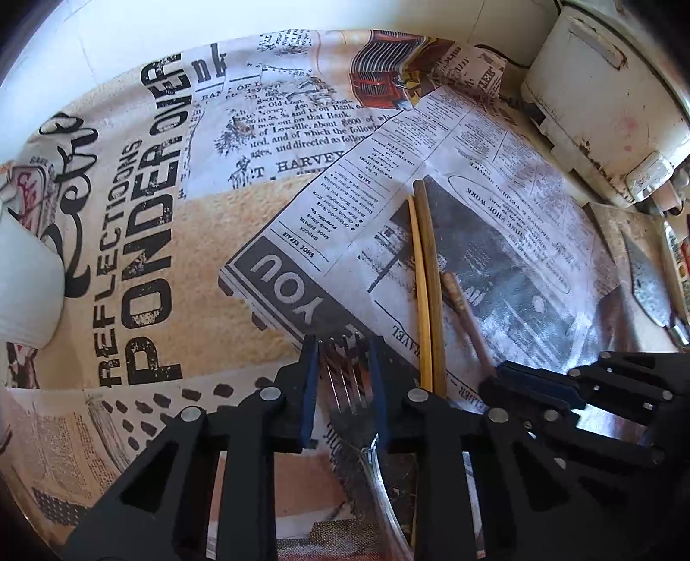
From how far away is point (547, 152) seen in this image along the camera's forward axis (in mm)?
227

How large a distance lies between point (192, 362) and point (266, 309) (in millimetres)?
51

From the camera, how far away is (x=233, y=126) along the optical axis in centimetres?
17.5

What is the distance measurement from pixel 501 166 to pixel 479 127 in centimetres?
5.4

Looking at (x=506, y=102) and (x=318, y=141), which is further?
(x=506, y=102)

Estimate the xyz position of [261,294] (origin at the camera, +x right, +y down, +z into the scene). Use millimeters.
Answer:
(-44, 9, 134)

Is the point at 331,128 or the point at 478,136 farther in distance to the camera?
the point at 478,136

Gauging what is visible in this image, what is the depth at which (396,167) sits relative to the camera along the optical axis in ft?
0.574

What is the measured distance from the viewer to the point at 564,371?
0.135 m

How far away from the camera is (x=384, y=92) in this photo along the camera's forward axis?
0.213 metres

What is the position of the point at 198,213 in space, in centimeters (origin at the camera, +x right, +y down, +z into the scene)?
(-9.3, -4.1, 14.6)

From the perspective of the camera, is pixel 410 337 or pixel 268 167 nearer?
pixel 410 337

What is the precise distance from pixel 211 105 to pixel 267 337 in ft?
0.713

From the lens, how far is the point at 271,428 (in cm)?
6.8

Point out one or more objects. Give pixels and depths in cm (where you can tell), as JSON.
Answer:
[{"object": "wooden board", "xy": [617, 231]}, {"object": "metal fork", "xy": [347, 380], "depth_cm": 12.4}, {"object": "cleaver", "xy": [649, 285]}, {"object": "white appliance", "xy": [604, 95]}]

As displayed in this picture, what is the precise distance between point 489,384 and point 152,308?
7.72 inches

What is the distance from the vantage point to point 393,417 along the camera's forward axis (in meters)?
0.072

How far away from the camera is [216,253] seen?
139 mm
